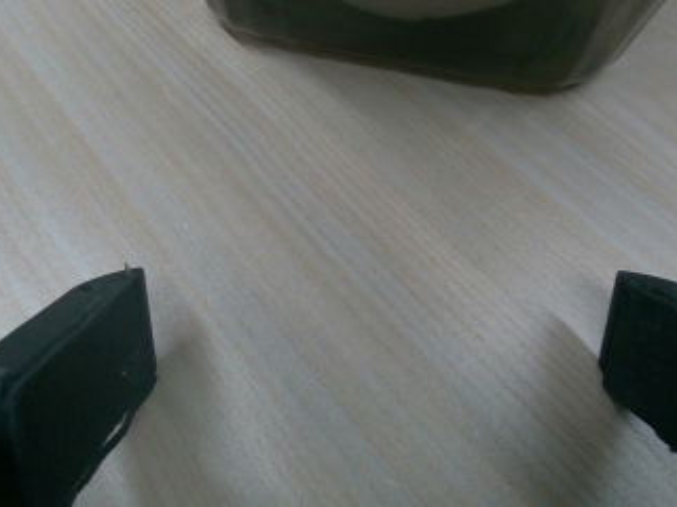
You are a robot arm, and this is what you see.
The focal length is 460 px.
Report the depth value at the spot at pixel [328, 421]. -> 9.2 cm
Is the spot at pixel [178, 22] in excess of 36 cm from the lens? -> No
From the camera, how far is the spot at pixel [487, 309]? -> 10.3 cm
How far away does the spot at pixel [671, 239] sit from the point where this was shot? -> 11.1 cm
